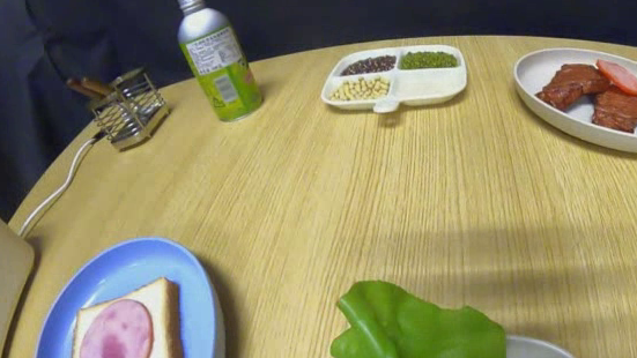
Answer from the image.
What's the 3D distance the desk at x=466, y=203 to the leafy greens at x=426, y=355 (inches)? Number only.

6.0

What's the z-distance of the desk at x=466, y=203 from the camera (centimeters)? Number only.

25.6

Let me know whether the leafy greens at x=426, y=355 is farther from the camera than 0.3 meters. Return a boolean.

false

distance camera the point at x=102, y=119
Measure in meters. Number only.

0.503

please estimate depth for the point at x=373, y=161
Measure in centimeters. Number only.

32.6

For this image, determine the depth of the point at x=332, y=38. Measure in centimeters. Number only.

67.0

